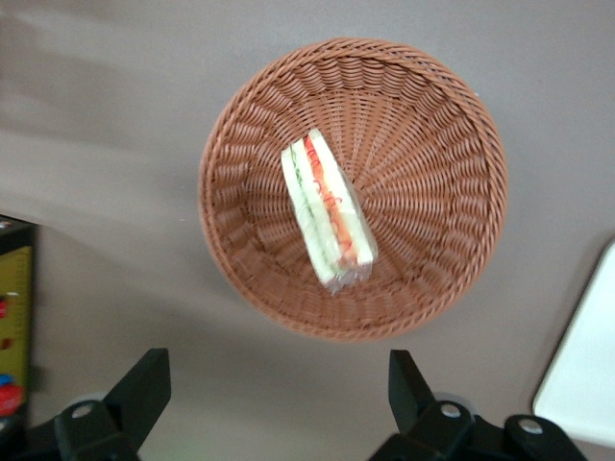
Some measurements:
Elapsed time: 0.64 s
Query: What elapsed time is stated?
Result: 0.64 s
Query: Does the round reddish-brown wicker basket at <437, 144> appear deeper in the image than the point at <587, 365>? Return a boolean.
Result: False
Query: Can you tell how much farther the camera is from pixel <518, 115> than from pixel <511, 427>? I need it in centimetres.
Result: 28.1
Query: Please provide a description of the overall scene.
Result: A round woven basket containing a wrapped sandwich rests on a plain grey surface, viewed from above. Two black gripper fingers extend into the lower part of the image. A yellow and black object with red and blue parts is partly visible at the left edge, and a white object with rounded corners is partly visible at the right.
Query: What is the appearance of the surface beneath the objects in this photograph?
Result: A plain, smooth grey surface
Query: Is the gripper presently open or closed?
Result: The gripper is open.
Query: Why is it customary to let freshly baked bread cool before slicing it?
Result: Cooling allows the crumb to set, so that the bread slices cleanly and does not become gummy.
